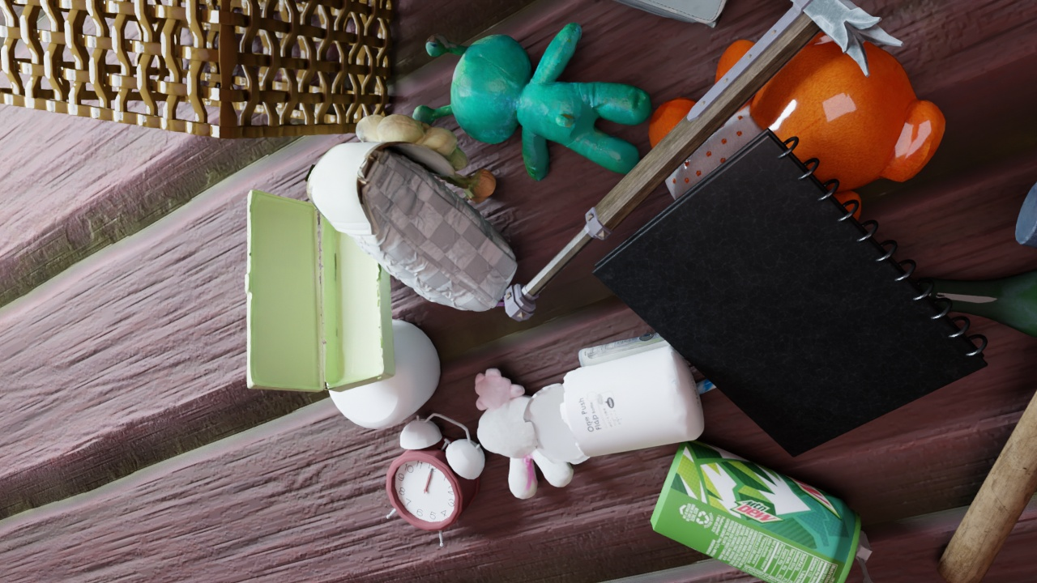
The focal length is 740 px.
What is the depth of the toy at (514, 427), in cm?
68.2
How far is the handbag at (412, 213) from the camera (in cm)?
61.3
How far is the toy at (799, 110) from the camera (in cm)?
52.7
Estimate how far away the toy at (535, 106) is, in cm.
58.9
